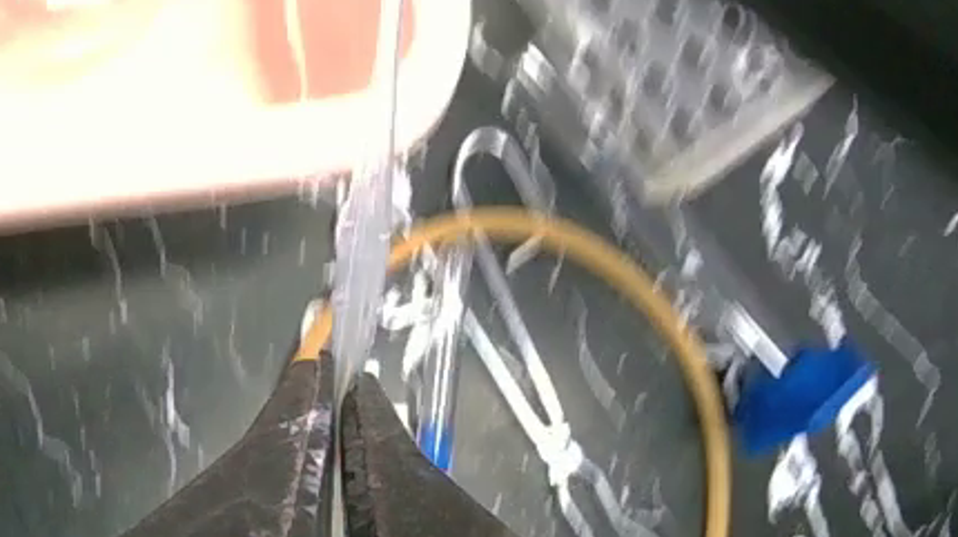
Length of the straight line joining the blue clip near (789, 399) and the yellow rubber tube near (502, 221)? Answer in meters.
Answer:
0.118m.
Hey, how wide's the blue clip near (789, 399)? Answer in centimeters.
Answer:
2.6cm.
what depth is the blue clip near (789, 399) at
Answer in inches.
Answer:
13.3in.
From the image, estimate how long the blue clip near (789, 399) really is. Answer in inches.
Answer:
2.0in.
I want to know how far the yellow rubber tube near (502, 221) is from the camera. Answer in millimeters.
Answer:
352mm.
